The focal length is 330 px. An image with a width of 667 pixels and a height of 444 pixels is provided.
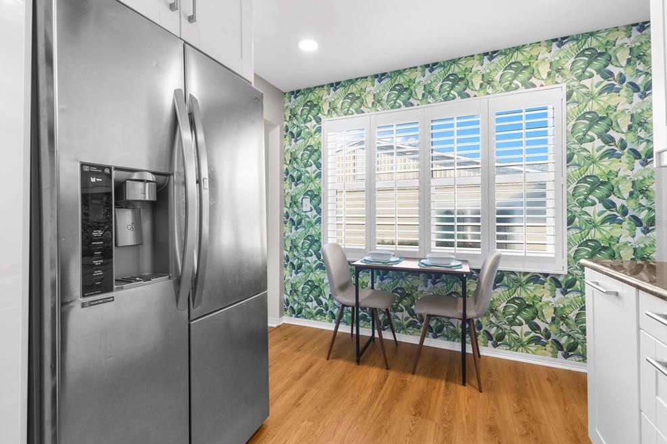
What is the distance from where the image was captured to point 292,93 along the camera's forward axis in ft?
12.0

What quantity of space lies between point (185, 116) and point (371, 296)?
210cm

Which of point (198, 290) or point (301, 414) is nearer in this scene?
point (198, 290)

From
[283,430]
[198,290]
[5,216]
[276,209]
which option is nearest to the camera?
[5,216]

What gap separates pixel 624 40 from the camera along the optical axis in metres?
2.42

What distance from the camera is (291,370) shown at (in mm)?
2607

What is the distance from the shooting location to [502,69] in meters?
2.78

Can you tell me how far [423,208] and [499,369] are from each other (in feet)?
4.69

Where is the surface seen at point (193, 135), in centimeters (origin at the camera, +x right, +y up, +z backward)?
(-54, 33, -130)

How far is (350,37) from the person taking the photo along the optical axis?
2565mm

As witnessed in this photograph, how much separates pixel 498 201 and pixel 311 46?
1.98 meters

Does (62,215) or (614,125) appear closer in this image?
(62,215)

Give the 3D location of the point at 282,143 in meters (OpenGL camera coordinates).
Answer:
(-0.55, 0.85, -3.63)

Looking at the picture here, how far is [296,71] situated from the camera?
3.15 m

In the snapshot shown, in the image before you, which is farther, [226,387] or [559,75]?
[559,75]

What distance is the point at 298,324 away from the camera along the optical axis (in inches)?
143

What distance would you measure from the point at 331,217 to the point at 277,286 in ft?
3.18

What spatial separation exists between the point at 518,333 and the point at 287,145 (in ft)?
9.30

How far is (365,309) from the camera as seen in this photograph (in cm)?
333

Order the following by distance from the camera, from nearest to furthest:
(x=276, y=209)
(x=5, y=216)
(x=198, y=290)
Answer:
(x=5, y=216), (x=198, y=290), (x=276, y=209)

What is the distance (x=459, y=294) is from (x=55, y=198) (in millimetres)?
2859

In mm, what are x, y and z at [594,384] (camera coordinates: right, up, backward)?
(1268, -790, -1616)

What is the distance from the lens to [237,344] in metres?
1.57
